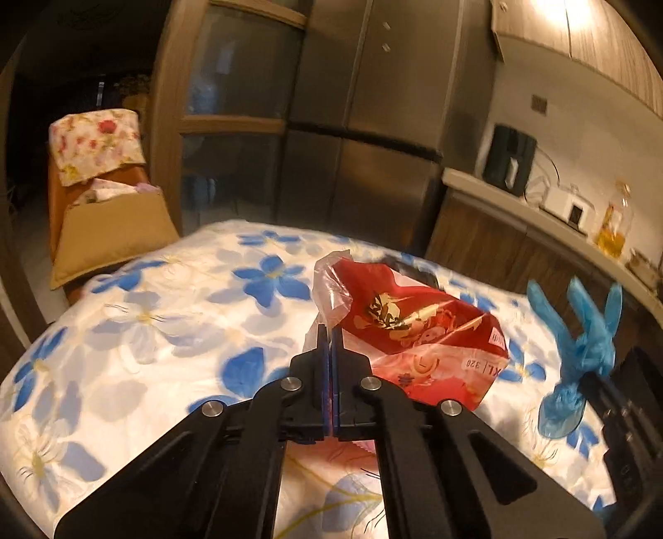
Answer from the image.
- How far away from the viewer does the red printed plastic wrapper at pixel (419, 332) sit? Roughly is fine.
- 13 centimeters
- What's the 3D distance the cardboard box at pixel (112, 232) to the red printed plastic wrapper at pixel (419, 332)? Roughly is fine.
- 75 centimeters
- checking depth order, the flowered tablecloth at pixel (166, 315) or the cardboard box at pixel (112, 232) nearer the camera?
- the flowered tablecloth
- Which has the lower depth value, the spot at pixel (503, 316) or the spot at pixel (454, 154)?
- the spot at pixel (503, 316)
- whats closer to the camera the spot at pixel (164, 363) or the spot at pixel (124, 251)
- the spot at pixel (164, 363)
